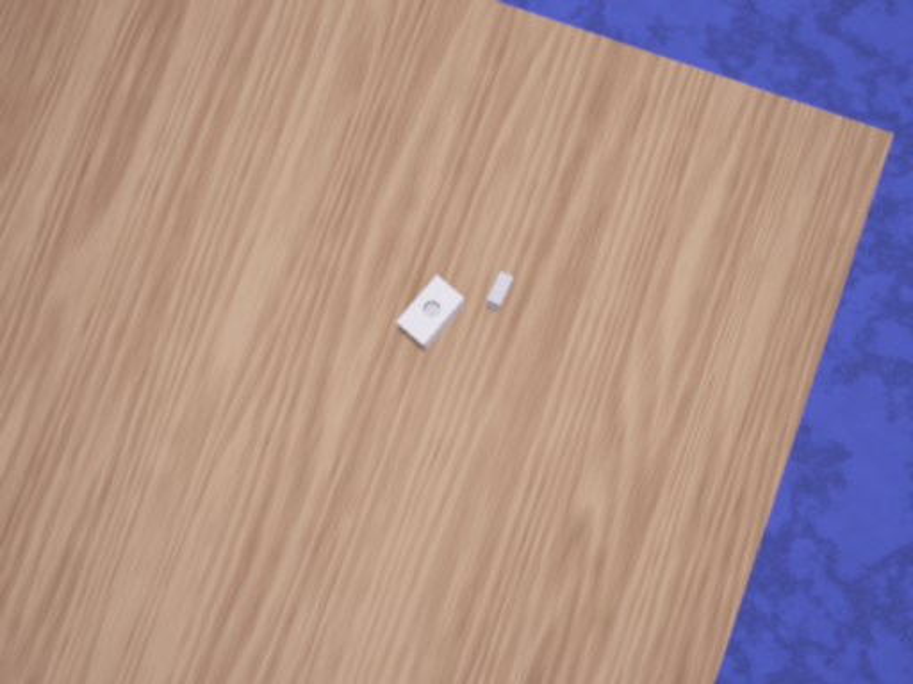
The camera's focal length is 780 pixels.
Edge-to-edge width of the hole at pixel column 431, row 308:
18 mm
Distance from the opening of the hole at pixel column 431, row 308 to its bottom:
27 mm
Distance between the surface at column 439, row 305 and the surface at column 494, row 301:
59 mm
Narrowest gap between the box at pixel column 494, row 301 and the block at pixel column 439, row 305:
24 mm
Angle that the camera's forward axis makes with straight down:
5 deg
